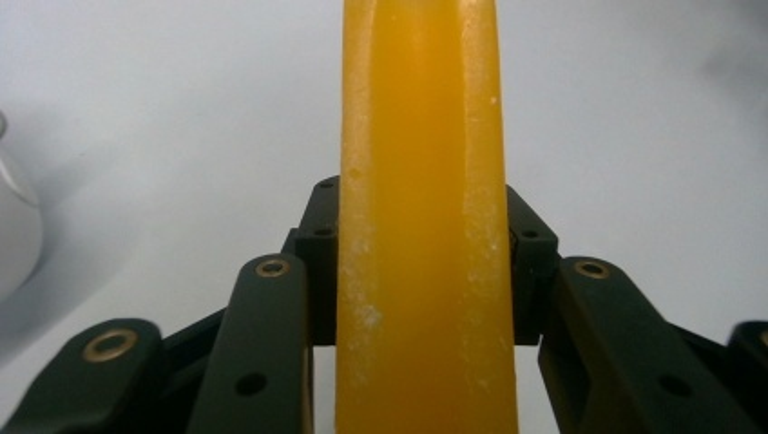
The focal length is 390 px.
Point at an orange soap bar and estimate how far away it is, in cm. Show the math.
Pixel: (424, 342)
Opposite edges: (339, 217), (506, 217)
Size in pixels = 506 - 339 = 167 px
Real size ~ 3.2 cm
Distance = focal length * real size / size in pixels = 390 * 3.2 / 167 = 7.5 cm
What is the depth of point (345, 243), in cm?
7.6
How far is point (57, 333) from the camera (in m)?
0.18
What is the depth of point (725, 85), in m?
0.28
